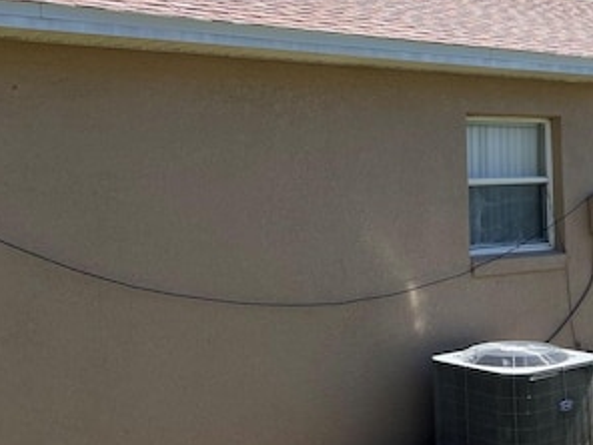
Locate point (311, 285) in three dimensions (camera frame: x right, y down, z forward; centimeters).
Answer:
(11, 42, 589)

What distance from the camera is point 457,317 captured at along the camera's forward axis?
21.8ft

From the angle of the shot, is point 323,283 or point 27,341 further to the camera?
point 323,283

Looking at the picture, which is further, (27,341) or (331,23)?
(331,23)

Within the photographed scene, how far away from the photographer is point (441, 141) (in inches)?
257

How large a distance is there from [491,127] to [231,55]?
101 inches

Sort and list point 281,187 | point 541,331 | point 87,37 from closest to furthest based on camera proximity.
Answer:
point 87,37 < point 281,187 < point 541,331

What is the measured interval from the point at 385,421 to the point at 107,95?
9.72 ft

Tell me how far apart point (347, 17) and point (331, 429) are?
2910mm

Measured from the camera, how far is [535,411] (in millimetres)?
5484

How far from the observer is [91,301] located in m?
5.12

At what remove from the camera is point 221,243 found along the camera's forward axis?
5.55m

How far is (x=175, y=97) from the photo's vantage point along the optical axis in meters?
5.36

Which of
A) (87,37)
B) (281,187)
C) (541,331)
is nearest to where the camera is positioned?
(87,37)

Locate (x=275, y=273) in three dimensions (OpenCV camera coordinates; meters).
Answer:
(-0.13, 0.33, 5.75)

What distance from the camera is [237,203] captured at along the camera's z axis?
18.4 ft

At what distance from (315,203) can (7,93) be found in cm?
208

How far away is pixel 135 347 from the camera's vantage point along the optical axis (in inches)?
207

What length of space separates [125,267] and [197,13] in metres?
1.57

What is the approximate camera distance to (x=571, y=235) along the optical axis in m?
7.35

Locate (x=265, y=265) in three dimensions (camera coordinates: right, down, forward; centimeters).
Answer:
(-19, 27, 571)

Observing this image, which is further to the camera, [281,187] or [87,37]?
[281,187]

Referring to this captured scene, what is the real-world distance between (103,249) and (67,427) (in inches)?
39.2
